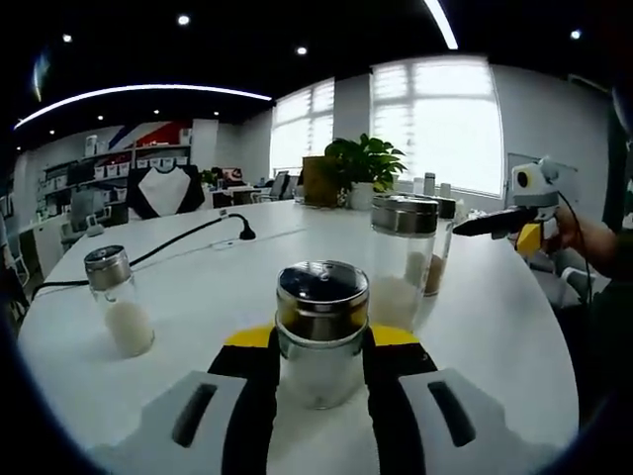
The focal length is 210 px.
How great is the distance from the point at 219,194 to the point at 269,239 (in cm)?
270.9

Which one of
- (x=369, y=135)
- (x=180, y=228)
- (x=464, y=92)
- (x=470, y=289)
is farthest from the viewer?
(x=369, y=135)

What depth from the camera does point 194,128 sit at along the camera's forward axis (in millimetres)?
3699

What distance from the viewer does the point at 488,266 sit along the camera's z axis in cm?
31.1

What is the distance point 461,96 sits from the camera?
1.591 meters

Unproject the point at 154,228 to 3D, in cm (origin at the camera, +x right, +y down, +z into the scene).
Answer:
(-55.3, -2.4, 51.5)

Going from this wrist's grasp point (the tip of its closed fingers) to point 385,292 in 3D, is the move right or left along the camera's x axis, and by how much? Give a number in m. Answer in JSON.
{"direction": "right", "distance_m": 0.049}

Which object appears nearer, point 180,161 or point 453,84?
point 453,84

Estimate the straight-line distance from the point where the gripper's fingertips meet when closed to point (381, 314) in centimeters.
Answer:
5.8

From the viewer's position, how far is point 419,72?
1.825m

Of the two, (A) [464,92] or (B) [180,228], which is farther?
(A) [464,92]

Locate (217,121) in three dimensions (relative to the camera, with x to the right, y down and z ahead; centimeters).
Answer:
(-265.2, -283.6, 411.4)

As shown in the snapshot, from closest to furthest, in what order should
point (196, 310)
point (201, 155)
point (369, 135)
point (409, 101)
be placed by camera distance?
point (196, 310) → point (409, 101) → point (369, 135) → point (201, 155)

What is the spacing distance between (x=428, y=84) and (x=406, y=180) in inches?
52.16

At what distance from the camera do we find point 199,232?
0.486 m

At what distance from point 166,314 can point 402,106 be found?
2851 millimetres

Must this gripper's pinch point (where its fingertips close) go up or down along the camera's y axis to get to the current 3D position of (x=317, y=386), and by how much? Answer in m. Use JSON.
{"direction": "down", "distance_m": 0.029}

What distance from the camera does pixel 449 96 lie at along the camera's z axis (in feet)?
5.543

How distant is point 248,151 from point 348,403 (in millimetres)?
5304

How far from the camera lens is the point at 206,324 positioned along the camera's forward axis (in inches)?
6.49

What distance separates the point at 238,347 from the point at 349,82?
336.0 cm

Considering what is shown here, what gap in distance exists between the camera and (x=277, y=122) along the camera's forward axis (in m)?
3.779

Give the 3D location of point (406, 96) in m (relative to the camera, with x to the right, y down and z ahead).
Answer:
(1.053, -1.754, 2.048)

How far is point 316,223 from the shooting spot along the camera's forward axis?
24.58 inches

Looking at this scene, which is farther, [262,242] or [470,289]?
[262,242]

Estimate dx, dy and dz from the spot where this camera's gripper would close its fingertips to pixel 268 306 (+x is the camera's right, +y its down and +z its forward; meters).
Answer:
(-0.057, 0.026, 0.085)

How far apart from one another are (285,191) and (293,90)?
2617mm
